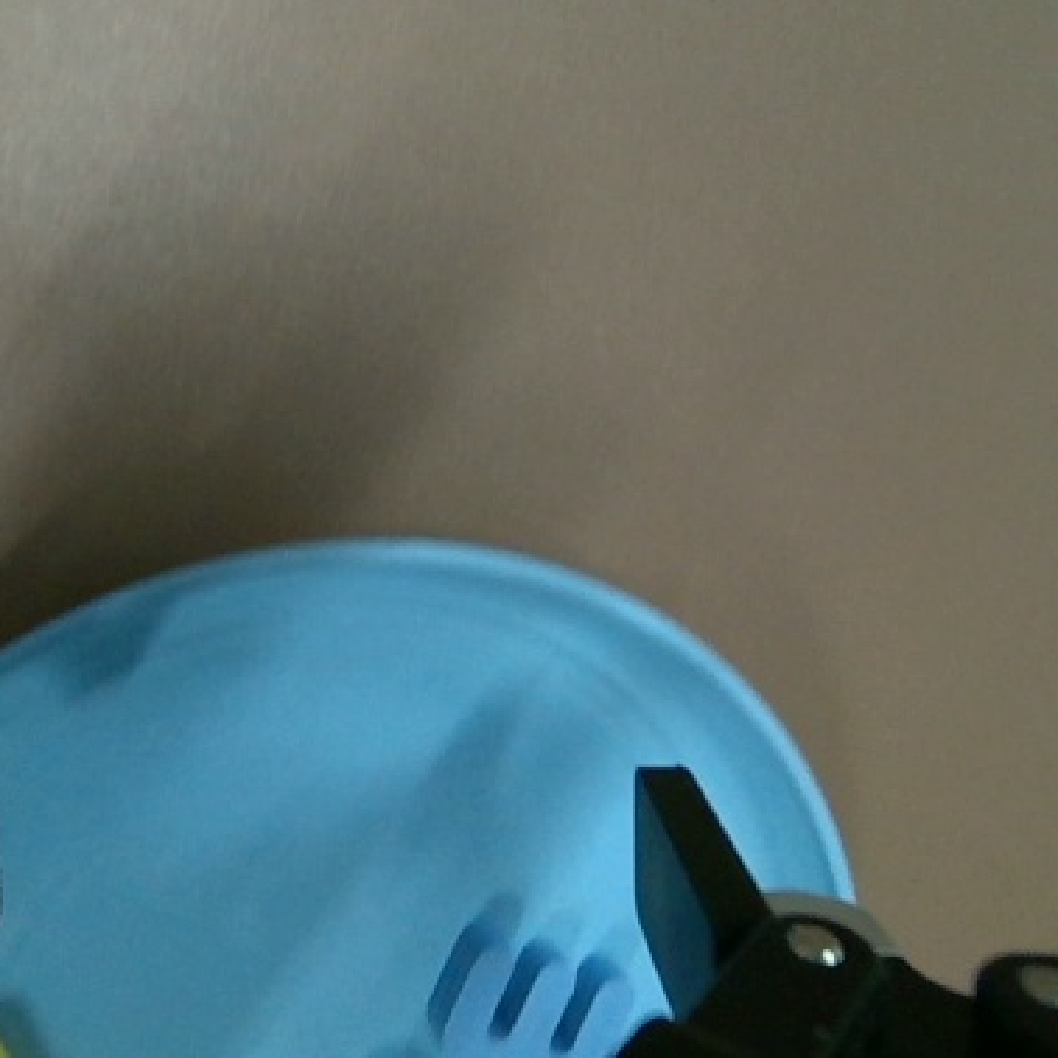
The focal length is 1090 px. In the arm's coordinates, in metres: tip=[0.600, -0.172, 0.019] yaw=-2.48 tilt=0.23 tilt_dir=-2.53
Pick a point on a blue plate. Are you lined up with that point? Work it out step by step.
Blue plate: pixel (331, 695)
Spot straight below the gripper: (294, 721)
Offset right in the picture ≈ 0.007 m
Offset up in the picture ≈ 0.004 m
Picture right, in the arm's axes = (cos(yaw), sin(yaw)) = (cos(-2.48), sin(-2.48)) = (-0.789, -0.614)
Picture up, in the arm's axes = (-sin(yaw), cos(yaw)) = (0.614, -0.789)
Move = offset right × picture right + offset up × picture up = 0.007 × (-0.789, -0.614) + 0.004 × (0.614, -0.789) = (-0.003, -0.007) m
Goal = tip + move = (0.600, -0.172) + (-0.003, -0.007) = (0.597, -0.179) m
Distance to move = √((-0.003)² + (-0.007)²) = 0.008 m
Lined up (within 0.02 m)? 0.008 < 0.02, so yes
